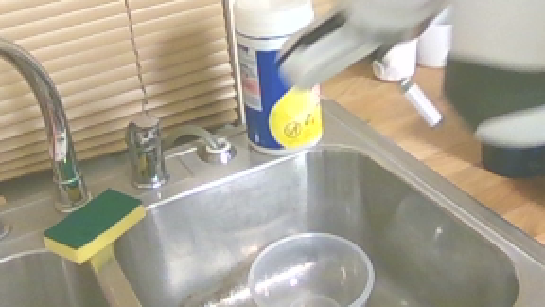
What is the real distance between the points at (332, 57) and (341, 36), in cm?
1.9
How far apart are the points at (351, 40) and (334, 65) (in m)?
0.040
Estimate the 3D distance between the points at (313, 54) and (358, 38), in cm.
4.0
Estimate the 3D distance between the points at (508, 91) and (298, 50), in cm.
19.6
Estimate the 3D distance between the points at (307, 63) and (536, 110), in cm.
21.0
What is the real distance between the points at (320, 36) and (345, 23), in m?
0.023
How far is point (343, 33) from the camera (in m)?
0.624
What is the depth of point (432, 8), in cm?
56.4
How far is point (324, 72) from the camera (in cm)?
66.0
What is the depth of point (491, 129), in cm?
50.6
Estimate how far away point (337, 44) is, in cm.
62.2
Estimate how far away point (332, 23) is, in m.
0.609
